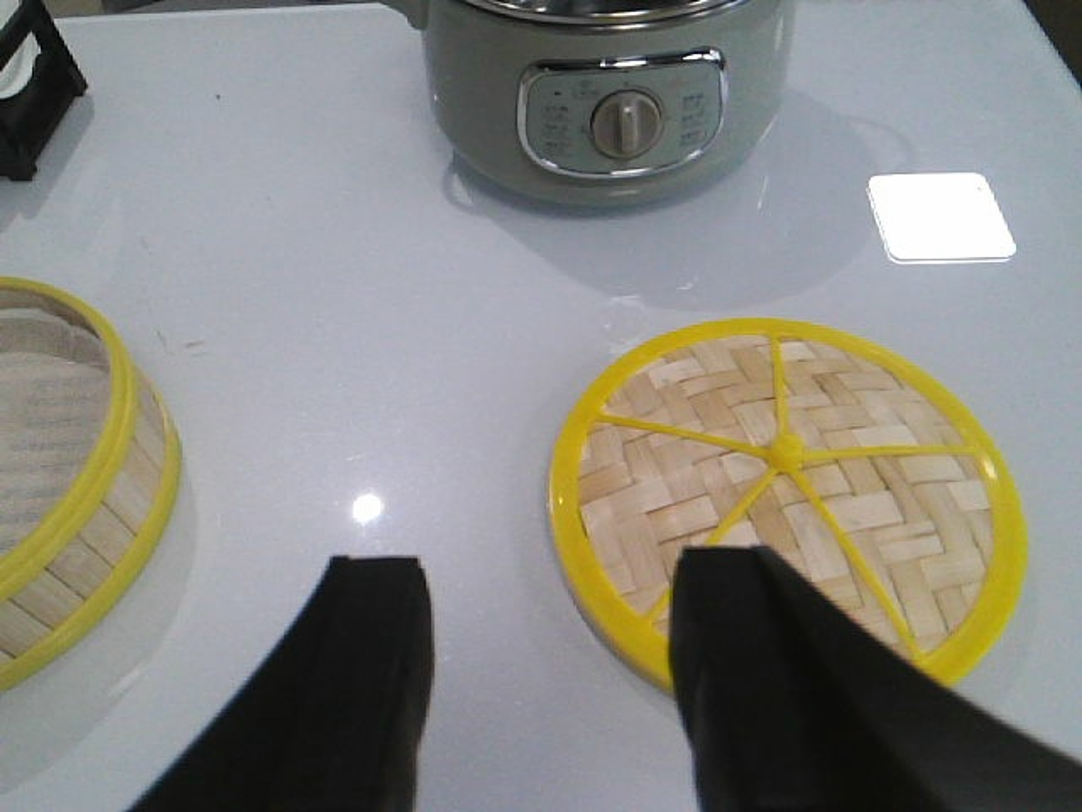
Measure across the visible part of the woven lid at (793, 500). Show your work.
Actual span ≈ 22.0 cm
Edges: (551, 505), (1016, 497)
Apparent span = sqrt((1016 - 551)^2 + (505 - 497)^2) = 465 px
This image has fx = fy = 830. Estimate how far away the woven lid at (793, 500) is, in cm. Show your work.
Depth = focal length * actual span / apparent span = 830 * 22.0 / 465 = 39.3 cm
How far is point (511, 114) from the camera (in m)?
0.495
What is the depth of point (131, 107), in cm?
66.4
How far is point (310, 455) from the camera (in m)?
0.453
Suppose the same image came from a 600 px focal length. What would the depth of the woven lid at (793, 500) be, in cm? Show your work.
Depth = focal length * actual span / apparent span = 600 * 22.0 / 465 = 28.4 cm
